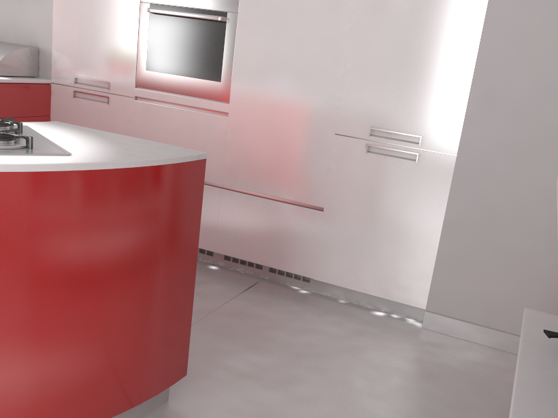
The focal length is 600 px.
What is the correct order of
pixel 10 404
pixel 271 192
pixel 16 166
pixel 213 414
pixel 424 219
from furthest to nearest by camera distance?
1. pixel 271 192
2. pixel 424 219
3. pixel 213 414
4. pixel 10 404
5. pixel 16 166

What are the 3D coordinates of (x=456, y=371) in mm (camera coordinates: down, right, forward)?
(698, 760, 2547)

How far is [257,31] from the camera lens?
10.0 feet

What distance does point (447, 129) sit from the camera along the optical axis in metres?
2.75

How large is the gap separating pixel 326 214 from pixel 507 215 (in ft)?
2.87

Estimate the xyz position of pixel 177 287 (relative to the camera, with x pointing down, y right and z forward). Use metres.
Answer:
(0.25, -0.32, 1.92)

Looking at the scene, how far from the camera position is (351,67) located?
288 cm

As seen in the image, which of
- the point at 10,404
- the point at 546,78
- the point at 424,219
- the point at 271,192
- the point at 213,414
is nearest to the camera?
the point at 10,404

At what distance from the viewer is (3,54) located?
345 centimetres

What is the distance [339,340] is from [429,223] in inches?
27.8

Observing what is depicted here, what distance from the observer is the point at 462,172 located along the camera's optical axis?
108 inches

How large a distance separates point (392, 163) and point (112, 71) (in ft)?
5.52

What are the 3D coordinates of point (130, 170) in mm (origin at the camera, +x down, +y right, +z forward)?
(-102, -399, 1640)

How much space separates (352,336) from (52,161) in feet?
5.56

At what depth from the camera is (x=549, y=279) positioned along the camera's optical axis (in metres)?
2.68

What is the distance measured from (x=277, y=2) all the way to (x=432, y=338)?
1.80m

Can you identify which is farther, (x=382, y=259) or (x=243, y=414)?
(x=382, y=259)

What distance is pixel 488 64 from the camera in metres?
2.63

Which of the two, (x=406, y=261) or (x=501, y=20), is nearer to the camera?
(x=501, y=20)

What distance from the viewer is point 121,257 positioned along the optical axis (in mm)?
1692

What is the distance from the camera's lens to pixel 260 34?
3048 millimetres

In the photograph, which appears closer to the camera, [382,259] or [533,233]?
[533,233]

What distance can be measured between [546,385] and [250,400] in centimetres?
101
